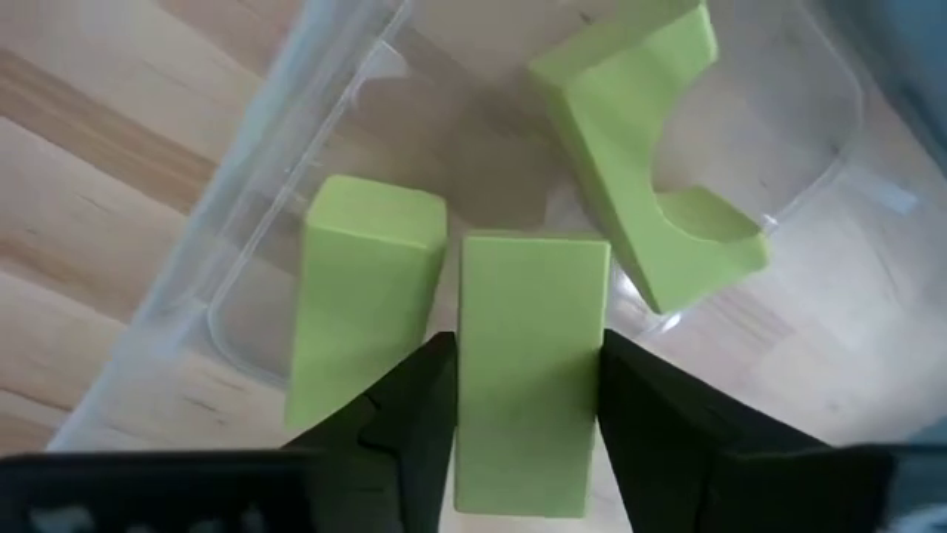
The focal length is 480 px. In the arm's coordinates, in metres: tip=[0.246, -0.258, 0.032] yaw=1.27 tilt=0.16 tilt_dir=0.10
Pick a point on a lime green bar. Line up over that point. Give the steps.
Lime green bar: pixel (528, 369)
Where the gripper would land: (529, 349)
Gap right in the image ~ -0.002 m
Gap up in the image ~ 0.004 m
Image right, in the arm's axes = (cos(yaw), sin(yaw)) = (cos(1.27), sin(1.27)) = (0.296, 0.955)
Image up, in the arm's axes = (-sin(yaw), cos(yaw)) = (-0.955, 0.296)
Move = gap right * image right + gap up * image up = -0.002 * (0.296, 0.955) + 0.004 * (-0.955, 0.296) = (-0.004, -0.001) m
Goal = tip + move = (0.246, -0.258) + (-0.004, -0.001) = (0.242, -0.259) m
Distance to move = sqrt((-0.004)**2 + (-0.001)**2) = 0.004 m
Lined up already (within 0.02 m)? 0.004 < 0.02, so yes
